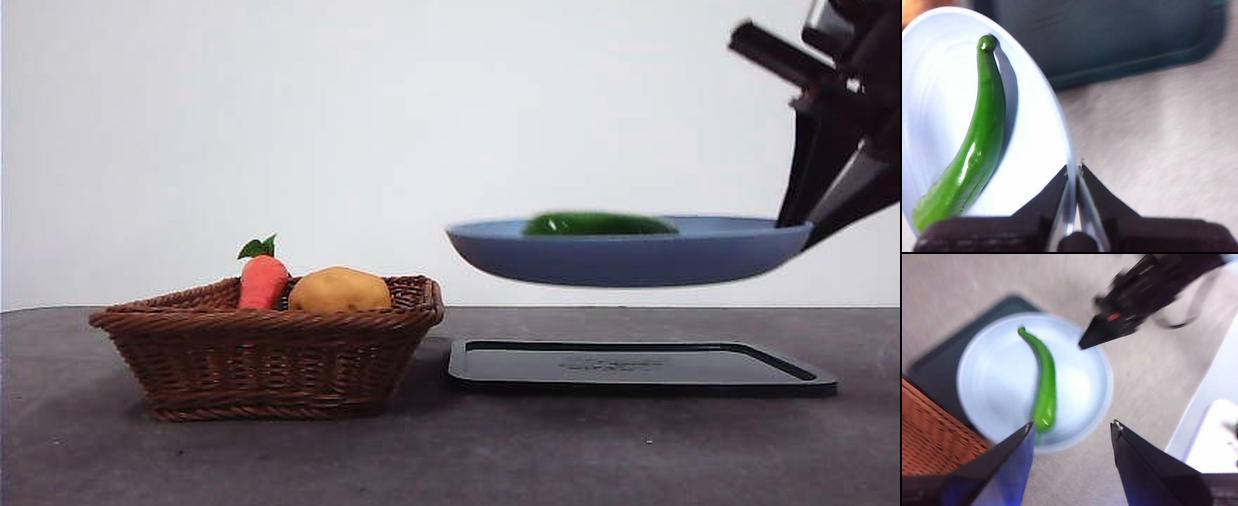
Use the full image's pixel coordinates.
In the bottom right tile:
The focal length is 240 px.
Input: Q: lateral offset of the pepper located at (1042, 389) from the end effector's fingertips.
Output: Left by 46 millimetres.
Input: quick check: the plate located at (1080, 390) left or right of the tool tip
Output: Right.
Input: What's the forward offset of the pepper located at (1042, 389) from the fingertips along the tool axis?
Output: About 209 millimetres.
